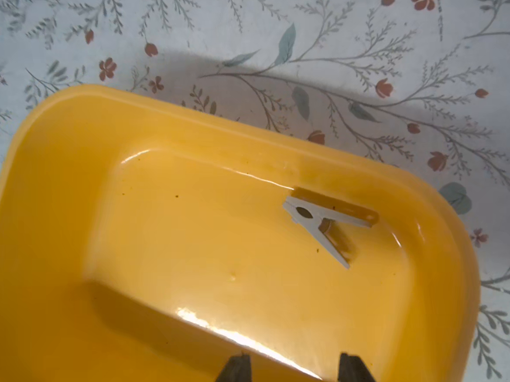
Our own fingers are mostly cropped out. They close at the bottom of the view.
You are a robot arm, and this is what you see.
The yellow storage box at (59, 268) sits 19.3 cm from the gripper's fingertips.
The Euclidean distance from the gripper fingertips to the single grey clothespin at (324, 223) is 10.7 cm.
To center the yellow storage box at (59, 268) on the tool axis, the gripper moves 16.2 cm left and 3.7 cm down.
